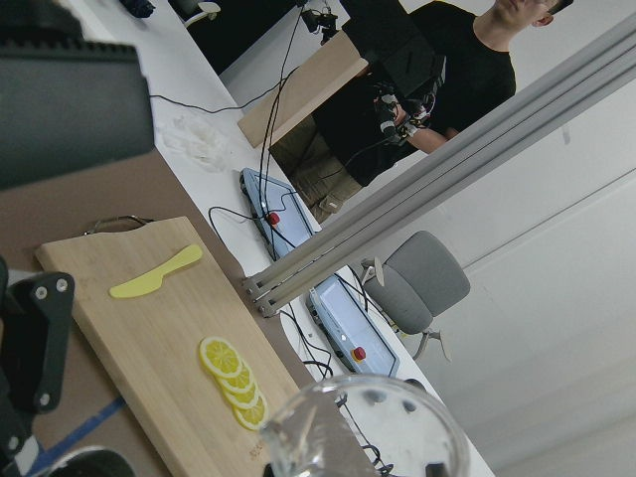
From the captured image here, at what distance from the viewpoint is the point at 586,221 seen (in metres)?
2.285

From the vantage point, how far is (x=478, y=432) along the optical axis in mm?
2689

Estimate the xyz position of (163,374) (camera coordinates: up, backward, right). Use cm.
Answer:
(-14.3, -47.9, -16.2)

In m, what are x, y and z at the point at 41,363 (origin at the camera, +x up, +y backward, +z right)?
(-0.052, -0.190, -0.115)

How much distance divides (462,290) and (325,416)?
2.200 meters

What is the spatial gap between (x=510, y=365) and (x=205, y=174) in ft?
7.199

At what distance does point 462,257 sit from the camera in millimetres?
2522

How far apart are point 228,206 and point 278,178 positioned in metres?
0.353

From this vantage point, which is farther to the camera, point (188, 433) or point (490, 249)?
point (490, 249)

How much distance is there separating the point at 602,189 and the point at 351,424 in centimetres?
249.5

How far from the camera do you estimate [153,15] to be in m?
1.295

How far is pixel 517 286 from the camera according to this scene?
96.77 inches

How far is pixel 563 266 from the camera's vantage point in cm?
236.4

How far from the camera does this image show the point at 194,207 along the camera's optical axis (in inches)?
28.66

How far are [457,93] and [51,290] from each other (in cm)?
151.5

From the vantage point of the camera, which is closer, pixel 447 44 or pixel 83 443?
pixel 83 443

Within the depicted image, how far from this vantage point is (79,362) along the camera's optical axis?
0.434 m

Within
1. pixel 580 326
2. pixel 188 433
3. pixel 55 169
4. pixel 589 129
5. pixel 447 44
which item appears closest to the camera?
pixel 55 169

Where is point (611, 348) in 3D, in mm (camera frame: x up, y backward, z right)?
(-575, -2365, 1510)

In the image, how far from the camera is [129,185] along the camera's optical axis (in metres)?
0.637

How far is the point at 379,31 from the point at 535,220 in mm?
1582

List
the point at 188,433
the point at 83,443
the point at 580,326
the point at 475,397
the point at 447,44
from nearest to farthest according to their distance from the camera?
the point at 83,443, the point at 188,433, the point at 447,44, the point at 580,326, the point at 475,397

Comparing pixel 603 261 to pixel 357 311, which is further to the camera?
pixel 603 261
